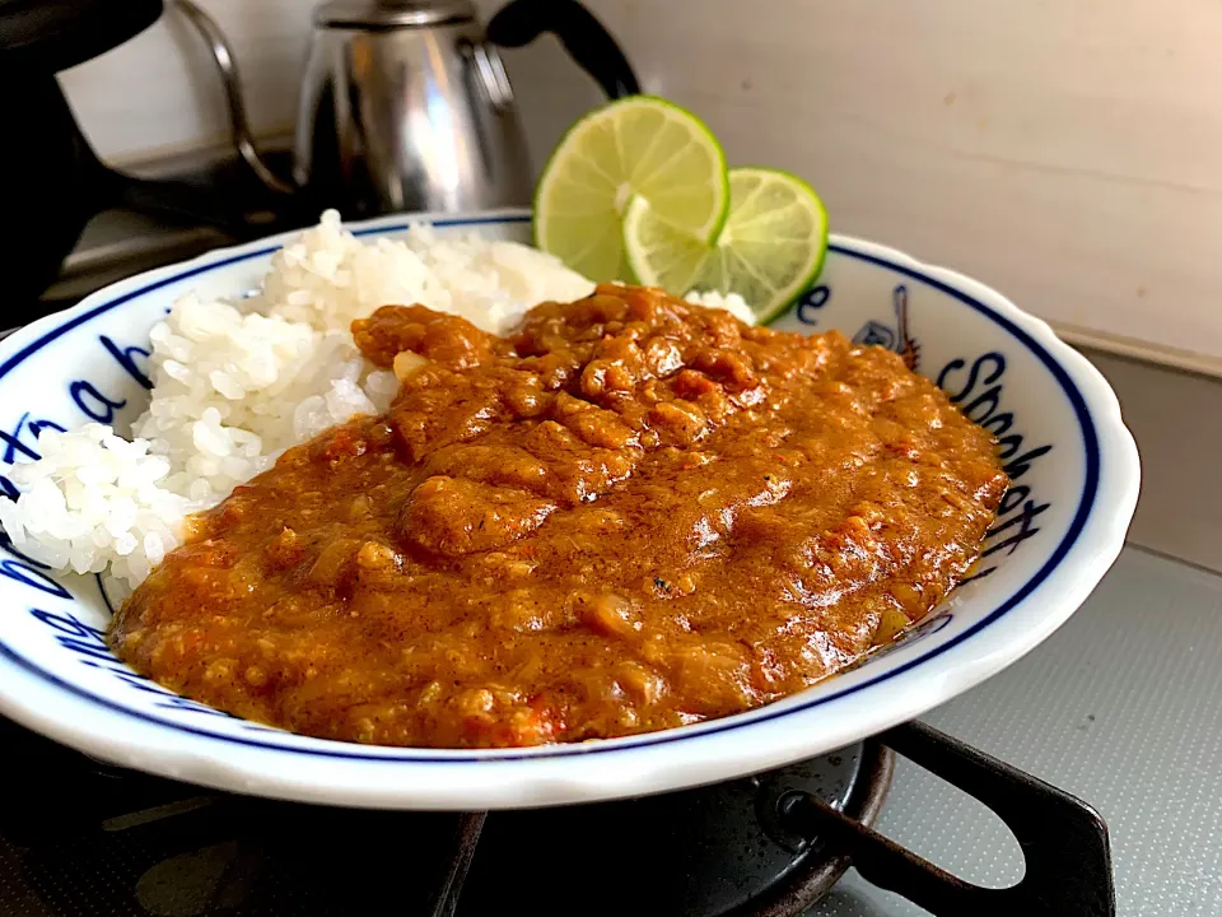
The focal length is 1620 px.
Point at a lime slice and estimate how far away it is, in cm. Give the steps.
Position in the image: (741, 247)
Opposite edges: (626, 255), (825, 234)
Size in pixels = √((825 − 626)² + (255 − 234)²) = 200 px
Actual size ≈ 4.8 cm
Distance = focal length × actual size ÷ size in pixels = 1620 × 4.8 ÷ 200 = 38.9 cm
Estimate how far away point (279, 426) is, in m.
0.339
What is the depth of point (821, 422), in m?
0.305
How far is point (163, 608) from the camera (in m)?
0.275
